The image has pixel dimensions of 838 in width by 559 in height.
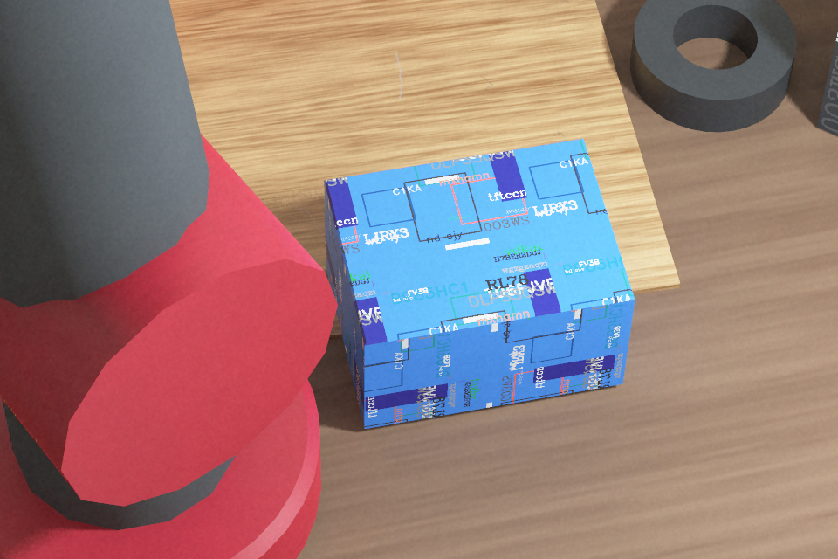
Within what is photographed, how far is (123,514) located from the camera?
841mm

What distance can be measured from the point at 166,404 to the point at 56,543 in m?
0.10

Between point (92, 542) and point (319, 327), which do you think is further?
point (92, 542)

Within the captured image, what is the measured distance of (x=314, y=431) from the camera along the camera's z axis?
87.4 centimetres

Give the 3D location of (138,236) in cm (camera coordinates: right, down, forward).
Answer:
(-7.7, -1.2, 72.6)

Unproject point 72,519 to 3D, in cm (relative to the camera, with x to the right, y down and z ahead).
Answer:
(-11.1, 7.7, 85.0)

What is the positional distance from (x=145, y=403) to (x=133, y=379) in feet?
0.05

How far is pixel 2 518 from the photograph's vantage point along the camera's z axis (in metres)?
0.85

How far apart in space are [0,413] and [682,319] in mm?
245

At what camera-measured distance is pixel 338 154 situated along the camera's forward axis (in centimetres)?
98.3

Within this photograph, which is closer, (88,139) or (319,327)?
(88,139)

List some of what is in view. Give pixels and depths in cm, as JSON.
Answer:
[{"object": "box", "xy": [477, 282], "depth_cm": 88.5}]

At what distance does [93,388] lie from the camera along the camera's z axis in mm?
734

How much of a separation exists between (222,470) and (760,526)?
0.608 feet

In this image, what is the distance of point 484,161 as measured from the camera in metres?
0.92

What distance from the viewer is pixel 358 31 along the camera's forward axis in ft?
3.34

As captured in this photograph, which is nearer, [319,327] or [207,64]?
[319,327]

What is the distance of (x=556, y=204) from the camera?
904mm
